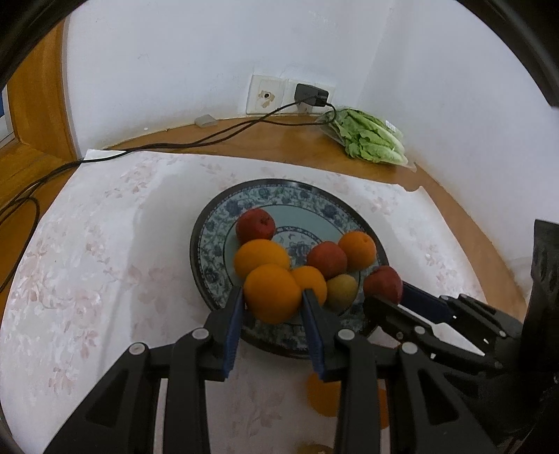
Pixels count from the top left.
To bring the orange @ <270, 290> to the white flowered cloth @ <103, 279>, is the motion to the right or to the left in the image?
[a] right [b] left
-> [b]
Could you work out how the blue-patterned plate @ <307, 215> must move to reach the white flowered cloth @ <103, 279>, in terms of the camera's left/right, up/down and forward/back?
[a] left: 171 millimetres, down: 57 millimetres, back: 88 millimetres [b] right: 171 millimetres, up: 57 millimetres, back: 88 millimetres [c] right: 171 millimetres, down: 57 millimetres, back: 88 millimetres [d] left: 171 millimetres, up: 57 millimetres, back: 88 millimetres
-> [a]
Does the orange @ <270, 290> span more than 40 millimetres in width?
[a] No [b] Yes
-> [a]
